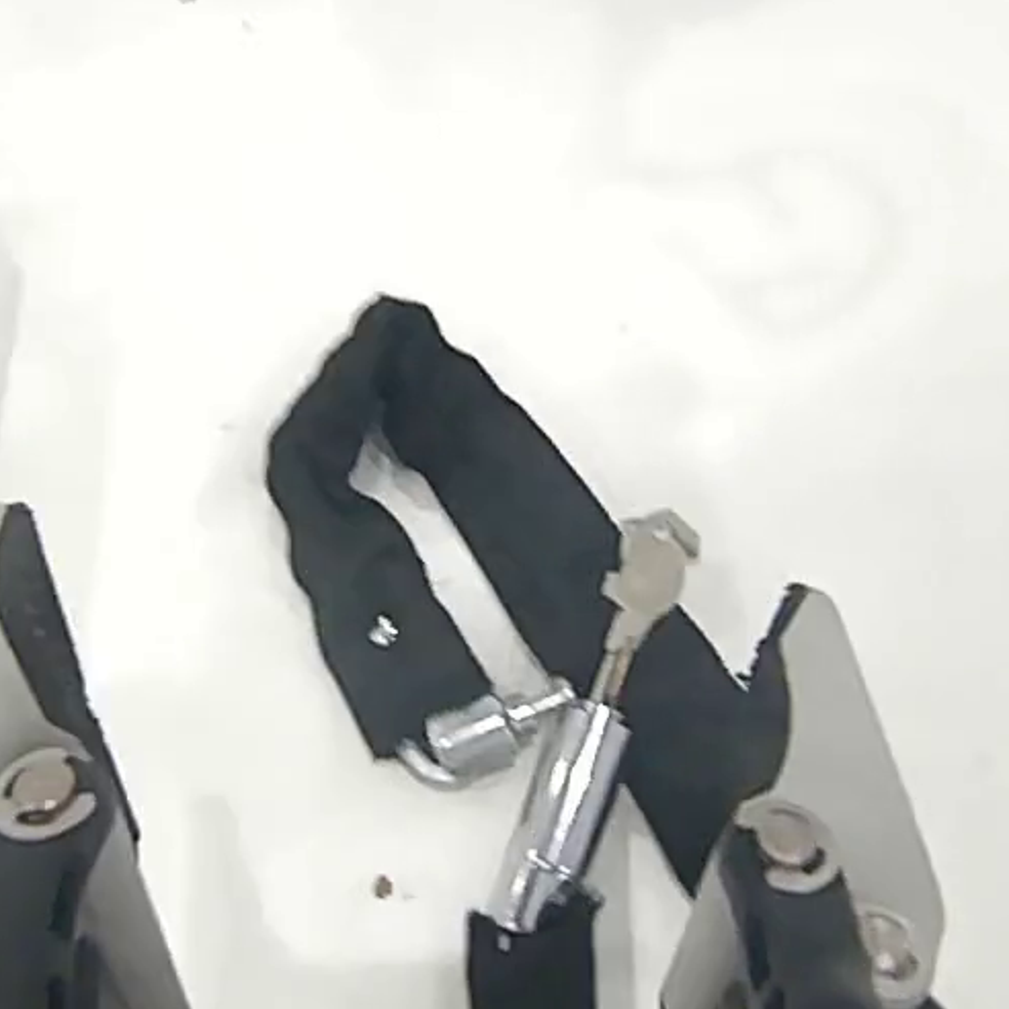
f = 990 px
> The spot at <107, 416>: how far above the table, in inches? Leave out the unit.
0.0
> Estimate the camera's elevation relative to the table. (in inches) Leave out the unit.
8.9
